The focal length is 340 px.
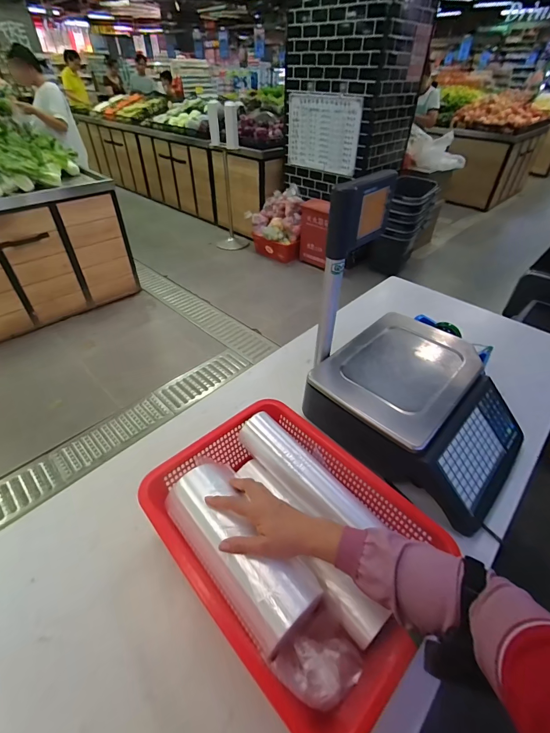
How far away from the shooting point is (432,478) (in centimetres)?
58.2

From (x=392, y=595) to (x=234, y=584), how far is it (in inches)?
7.99

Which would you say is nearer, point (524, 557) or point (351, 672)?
point (351, 672)

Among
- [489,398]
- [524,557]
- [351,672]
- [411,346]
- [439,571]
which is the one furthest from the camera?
[524,557]

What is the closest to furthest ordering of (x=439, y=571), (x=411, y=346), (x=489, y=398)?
(x=439, y=571)
(x=489, y=398)
(x=411, y=346)

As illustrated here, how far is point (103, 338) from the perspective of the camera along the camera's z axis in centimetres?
250.1

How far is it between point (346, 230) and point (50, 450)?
1.897 m

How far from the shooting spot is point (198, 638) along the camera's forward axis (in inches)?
18.78

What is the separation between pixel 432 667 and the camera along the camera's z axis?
35.8 centimetres

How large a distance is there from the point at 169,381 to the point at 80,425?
55.2 centimetres

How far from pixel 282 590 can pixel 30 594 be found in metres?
0.401

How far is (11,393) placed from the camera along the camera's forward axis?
207.8cm

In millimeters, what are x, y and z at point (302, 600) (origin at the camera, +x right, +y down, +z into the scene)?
(36, 303, 441)

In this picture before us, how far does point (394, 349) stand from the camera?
0.777 m

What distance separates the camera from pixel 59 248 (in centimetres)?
243.1

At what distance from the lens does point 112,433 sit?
184.9 cm

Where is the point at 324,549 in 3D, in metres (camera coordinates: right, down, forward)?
(0.065, 0.240, 0.446)

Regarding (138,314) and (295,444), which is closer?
(295,444)

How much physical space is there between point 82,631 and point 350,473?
46.3 centimetres

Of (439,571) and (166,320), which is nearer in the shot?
(439,571)

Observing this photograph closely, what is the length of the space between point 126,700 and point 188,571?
0.180 meters

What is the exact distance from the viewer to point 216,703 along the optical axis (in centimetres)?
43.4

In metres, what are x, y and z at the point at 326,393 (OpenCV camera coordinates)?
(0.102, 0.053, 0.673)
